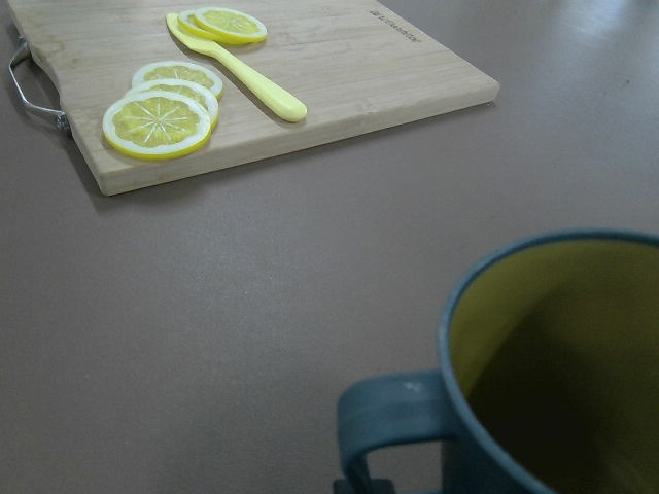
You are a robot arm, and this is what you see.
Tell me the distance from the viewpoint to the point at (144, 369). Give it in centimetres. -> 19.8cm
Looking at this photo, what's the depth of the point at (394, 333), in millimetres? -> 231mm
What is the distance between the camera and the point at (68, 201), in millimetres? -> 255mm
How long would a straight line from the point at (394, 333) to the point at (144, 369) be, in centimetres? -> 11.3cm
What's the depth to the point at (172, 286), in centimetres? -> 22.8cm
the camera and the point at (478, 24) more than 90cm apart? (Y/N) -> N
